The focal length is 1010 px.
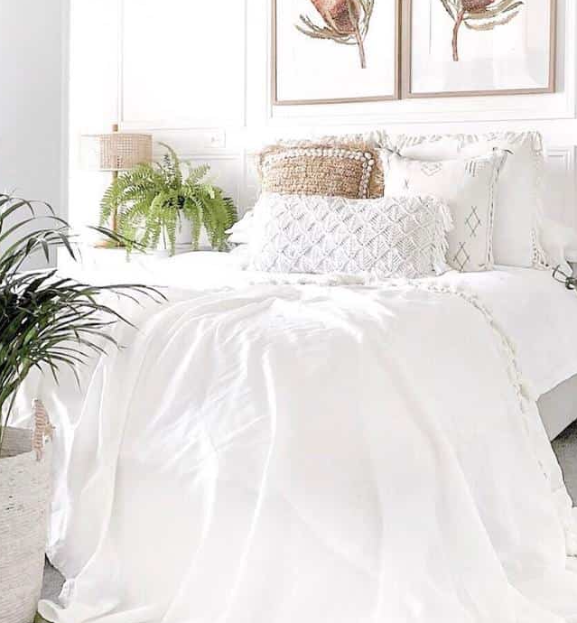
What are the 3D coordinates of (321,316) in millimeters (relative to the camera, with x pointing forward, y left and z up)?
(2319, -77, -11)

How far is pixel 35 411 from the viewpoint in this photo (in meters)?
2.12

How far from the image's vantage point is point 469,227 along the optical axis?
135 inches

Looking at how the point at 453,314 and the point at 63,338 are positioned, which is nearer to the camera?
the point at 63,338

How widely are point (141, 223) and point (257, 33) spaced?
3.32ft

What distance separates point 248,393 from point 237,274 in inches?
52.3

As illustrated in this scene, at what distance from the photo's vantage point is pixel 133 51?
4952 mm

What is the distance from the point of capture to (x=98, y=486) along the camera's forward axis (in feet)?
7.19

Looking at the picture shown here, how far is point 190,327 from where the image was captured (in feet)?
7.60

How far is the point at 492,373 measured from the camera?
2470 mm

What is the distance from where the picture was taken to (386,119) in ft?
14.1

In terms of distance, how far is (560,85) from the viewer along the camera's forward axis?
12.9ft

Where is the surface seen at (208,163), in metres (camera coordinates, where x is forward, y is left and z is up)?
(4.77, 0.38, 0.69)

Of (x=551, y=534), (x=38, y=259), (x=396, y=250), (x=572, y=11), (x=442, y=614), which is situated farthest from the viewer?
(x=38, y=259)

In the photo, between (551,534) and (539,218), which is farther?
(539,218)

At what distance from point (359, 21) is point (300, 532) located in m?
2.93

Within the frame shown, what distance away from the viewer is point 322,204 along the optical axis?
11.0ft

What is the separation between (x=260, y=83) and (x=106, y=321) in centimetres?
246

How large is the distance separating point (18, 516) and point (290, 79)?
2948 mm

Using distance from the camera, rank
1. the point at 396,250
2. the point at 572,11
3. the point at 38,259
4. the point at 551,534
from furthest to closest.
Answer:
the point at 38,259 > the point at 572,11 > the point at 396,250 > the point at 551,534

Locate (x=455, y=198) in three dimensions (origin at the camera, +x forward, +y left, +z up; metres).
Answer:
(3.45, -0.57, 0.39)

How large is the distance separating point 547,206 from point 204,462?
2.36 m
